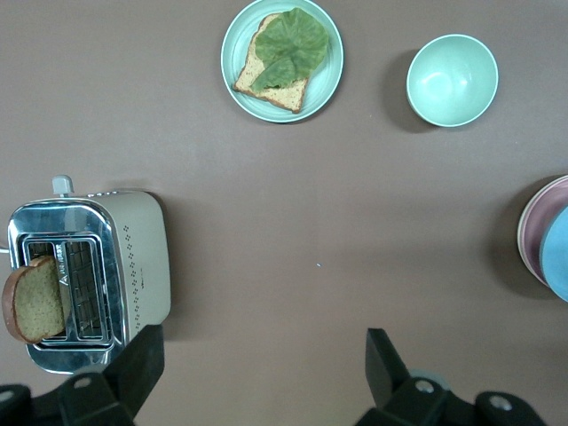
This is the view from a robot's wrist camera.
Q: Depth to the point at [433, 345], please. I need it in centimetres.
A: It's roughly 62.7 centimetres from the lens.
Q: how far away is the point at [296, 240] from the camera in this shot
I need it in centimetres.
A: Looks like 61.5 centimetres.
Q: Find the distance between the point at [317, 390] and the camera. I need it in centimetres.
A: 65.3 centimetres, roughly.
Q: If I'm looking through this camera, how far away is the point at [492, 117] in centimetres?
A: About 56.7 centimetres from the camera.
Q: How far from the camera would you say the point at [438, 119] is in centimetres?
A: About 54.6 centimetres from the camera.
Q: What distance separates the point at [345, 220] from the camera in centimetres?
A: Around 60.5 centimetres.
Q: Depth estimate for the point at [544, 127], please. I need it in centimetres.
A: Roughly 56.5 centimetres.
